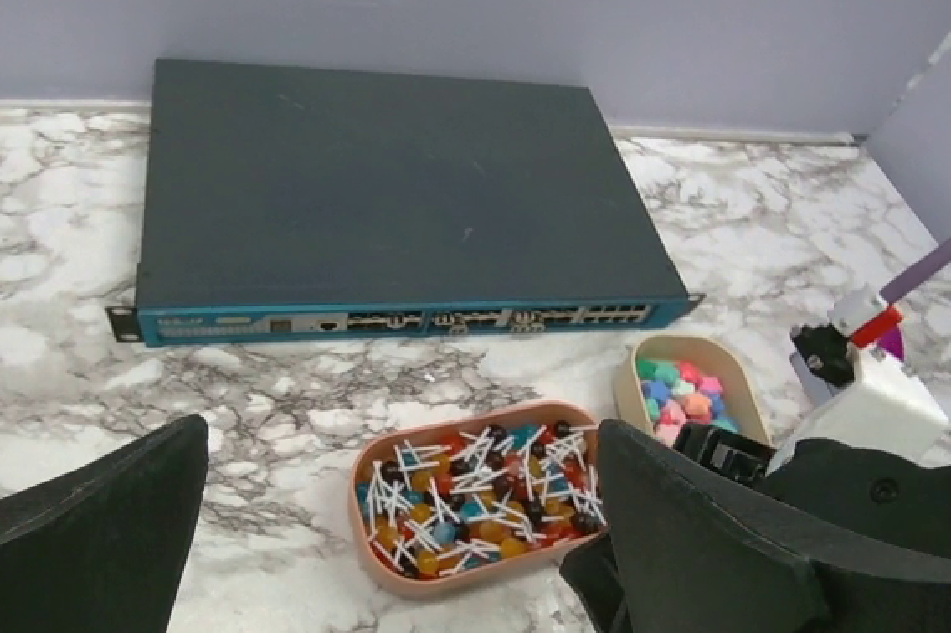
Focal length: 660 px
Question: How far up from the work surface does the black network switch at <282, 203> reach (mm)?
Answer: 44

